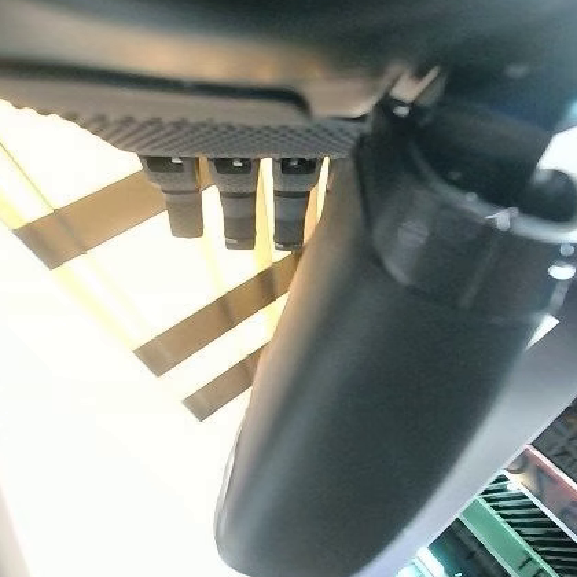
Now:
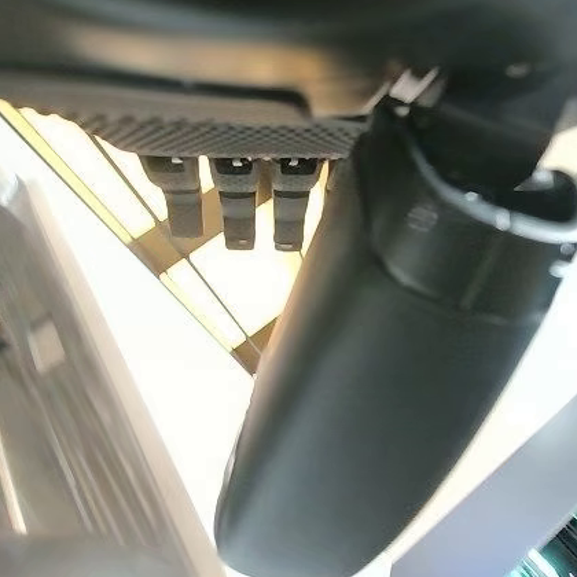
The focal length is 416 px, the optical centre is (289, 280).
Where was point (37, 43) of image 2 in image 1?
on the gripper
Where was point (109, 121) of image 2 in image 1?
on the gripper
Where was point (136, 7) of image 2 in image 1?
on the gripper
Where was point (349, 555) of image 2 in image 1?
on the gripper
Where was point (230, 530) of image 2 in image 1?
on the gripper
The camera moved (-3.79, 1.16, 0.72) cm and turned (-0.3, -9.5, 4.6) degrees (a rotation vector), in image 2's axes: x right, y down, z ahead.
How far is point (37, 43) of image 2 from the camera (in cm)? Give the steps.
Match in image 1: it moves with the camera, so can't triangulate
Depth by eye ≈ 4.5 cm
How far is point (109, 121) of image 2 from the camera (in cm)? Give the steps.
Match in image 1: it moves with the camera, so can't triangulate
Depth by eye ≈ 6.4 cm
